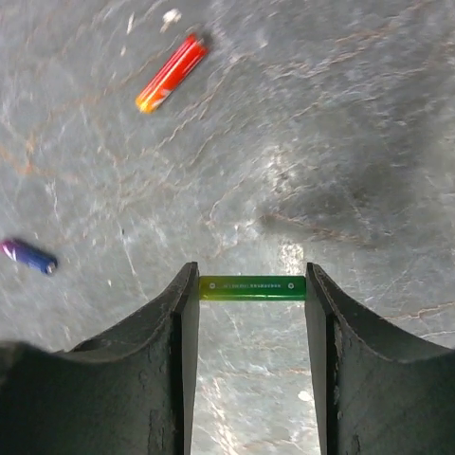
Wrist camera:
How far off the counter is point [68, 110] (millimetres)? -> 0
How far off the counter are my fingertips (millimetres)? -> 36
